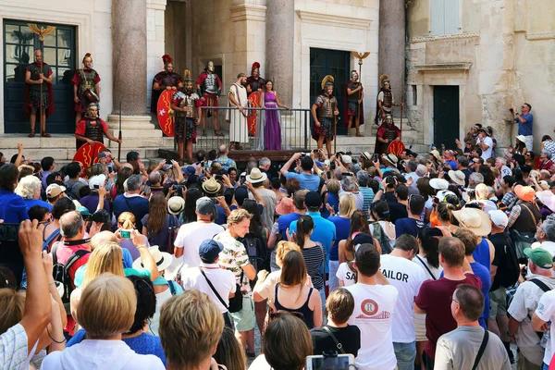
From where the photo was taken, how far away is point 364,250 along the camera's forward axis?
16.2 ft

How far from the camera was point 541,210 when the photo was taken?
8.66m

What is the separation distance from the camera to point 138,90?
52.7 feet

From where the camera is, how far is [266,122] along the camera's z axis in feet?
56.2

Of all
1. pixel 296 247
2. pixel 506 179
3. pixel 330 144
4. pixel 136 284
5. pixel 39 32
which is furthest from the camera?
pixel 330 144

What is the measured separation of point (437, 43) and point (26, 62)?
11.1m

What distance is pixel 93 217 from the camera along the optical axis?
6160 mm

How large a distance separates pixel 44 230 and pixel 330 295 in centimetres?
309

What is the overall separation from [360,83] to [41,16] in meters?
8.22

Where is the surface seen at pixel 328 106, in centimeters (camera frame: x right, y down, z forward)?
(121, -184, 1752)

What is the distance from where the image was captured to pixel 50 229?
20.8ft

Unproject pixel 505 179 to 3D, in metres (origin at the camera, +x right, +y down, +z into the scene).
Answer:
(2.96, -0.07, 9.64)

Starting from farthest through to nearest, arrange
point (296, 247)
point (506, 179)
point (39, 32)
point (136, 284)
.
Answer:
point (39, 32) > point (506, 179) > point (296, 247) > point (136, 284)

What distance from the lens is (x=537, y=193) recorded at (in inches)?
344

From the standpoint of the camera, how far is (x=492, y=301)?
673 centimetres

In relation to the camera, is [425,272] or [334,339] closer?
[334,339]

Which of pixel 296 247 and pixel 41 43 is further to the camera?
pixel 41 43

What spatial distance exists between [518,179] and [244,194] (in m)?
4.01

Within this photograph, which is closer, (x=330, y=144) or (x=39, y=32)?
(x=39, y=32)

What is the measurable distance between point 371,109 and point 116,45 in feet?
26.4

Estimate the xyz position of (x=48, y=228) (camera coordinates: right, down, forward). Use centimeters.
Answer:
(-196, 37, 637)

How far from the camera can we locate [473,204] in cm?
754

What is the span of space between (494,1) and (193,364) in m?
18.3
